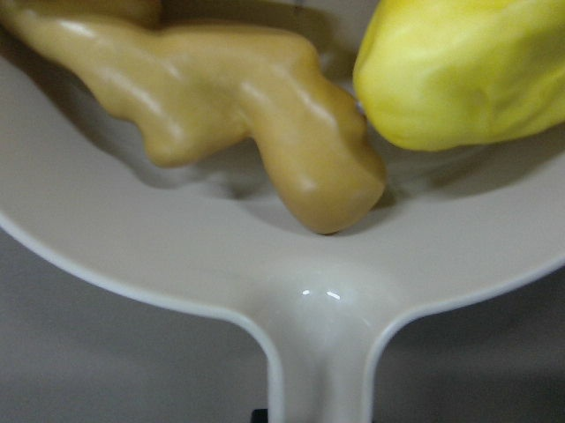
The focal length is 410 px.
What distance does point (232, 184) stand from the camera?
16.9 centimetres

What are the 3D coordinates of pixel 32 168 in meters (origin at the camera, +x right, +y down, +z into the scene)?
(-0.078, -0.014, 0.128)

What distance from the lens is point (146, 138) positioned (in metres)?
0.134

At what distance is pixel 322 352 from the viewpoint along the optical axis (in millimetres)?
129

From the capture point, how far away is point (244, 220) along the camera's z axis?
0.158m

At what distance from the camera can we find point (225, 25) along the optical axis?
0.430 feet

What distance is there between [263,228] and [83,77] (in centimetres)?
7.8

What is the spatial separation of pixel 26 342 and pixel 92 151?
0.292 ft

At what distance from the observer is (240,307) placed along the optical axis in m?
0.119

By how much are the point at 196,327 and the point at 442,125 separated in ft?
0.416

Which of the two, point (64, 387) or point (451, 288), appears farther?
point (64, 387)

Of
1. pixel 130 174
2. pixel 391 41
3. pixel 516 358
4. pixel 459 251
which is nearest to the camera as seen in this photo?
pixel 391 41

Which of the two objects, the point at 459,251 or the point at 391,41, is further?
the point at 459,251

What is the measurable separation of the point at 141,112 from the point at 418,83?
0.083m

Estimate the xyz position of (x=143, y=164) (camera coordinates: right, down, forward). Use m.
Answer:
(-0.056, -0.020, 0.165)

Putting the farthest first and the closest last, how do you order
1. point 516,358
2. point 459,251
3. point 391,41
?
1. point 516,358
2. point 459,251
3. point 391,41

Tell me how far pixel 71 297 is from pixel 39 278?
0.016 metres

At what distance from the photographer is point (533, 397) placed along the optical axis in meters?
0.190

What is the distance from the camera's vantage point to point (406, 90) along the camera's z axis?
112 millimetres

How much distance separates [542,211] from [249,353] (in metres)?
0.126

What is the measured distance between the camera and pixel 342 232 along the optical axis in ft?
0.501

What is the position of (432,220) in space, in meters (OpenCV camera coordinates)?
(0.055, 0.003, 0.153)

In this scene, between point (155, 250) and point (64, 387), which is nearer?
point (155, 250)
